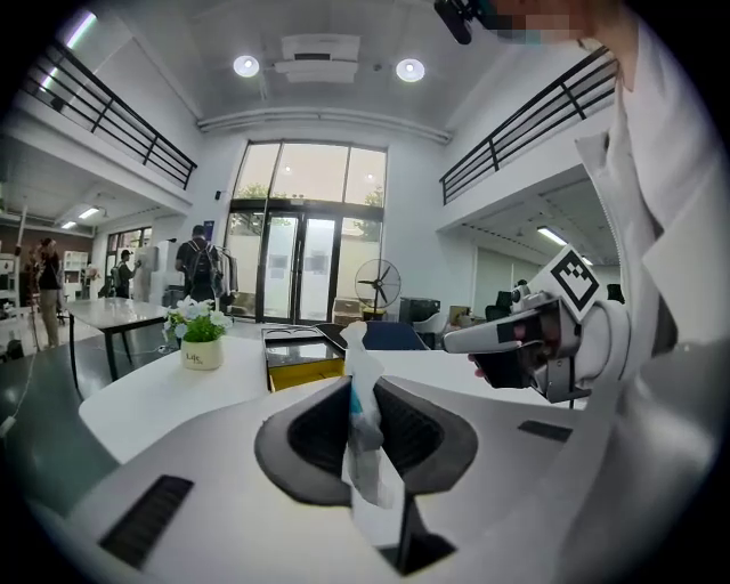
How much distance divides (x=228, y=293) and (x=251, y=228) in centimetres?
149.7

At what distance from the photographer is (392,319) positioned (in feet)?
10.82

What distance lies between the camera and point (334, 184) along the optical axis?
11.181 ft

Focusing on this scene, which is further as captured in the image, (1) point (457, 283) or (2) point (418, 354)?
(1) point (457, 283)

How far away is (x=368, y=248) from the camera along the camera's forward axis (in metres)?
3.58

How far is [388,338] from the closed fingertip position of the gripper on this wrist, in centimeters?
75.0

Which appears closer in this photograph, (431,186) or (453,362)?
(453,362)

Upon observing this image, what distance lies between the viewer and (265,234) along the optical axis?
3226mm

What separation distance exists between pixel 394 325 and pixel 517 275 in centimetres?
511.1

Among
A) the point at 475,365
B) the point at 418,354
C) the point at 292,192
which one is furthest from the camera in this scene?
the point at 292,192

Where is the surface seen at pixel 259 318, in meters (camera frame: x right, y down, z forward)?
(-2.097, 0.577, 3.285)

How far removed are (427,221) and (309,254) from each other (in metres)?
2.60

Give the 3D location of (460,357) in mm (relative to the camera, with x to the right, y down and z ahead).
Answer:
(403, 267, 608)

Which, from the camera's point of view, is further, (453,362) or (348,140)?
(348,140)

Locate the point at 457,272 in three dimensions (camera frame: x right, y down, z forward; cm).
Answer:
(222.4, -43.8, 357.5)

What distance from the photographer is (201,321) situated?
341 mm

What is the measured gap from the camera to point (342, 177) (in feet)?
11.22

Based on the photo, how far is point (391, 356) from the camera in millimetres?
618

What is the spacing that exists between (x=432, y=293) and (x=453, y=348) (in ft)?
12.02

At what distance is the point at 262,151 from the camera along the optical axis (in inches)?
124.30

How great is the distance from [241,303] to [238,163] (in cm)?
327.6

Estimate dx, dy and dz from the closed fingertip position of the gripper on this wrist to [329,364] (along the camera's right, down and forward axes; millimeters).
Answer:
(-89, 140, 321)

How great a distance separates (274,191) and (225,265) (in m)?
1.94

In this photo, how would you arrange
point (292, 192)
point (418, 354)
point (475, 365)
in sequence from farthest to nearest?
point (292, 192) → point (418, 354) → point (475, 365)

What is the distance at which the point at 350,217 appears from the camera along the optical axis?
11.336 feet

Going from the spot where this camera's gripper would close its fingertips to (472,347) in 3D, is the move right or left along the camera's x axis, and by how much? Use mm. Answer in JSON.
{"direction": "right", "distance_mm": 105}

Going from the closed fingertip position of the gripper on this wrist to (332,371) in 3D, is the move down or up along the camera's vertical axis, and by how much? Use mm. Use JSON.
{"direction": "down", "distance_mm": 170}
